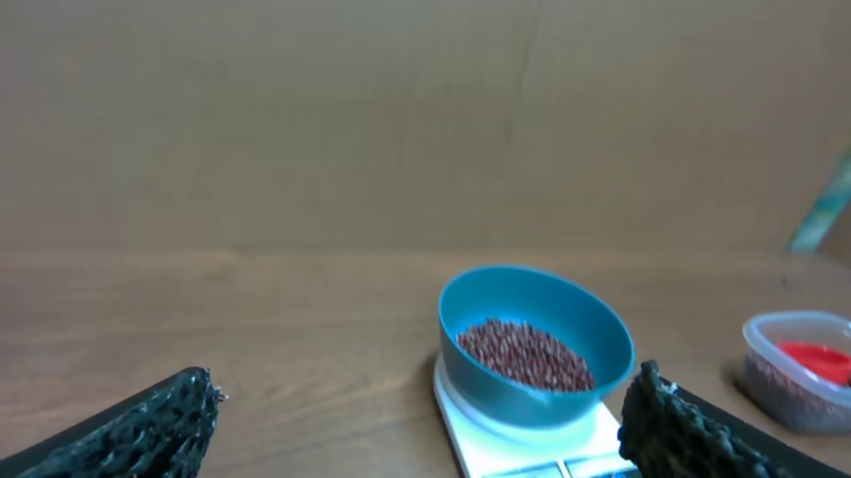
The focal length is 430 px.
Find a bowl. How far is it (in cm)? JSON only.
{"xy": [507, 292], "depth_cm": 45.1}
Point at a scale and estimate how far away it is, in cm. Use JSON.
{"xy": [503, 450], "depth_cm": 34.7}
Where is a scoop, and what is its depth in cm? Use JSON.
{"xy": [826, 360], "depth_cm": 47.5}
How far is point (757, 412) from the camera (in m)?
0.454
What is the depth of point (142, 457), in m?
0.074
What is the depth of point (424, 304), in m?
0.545
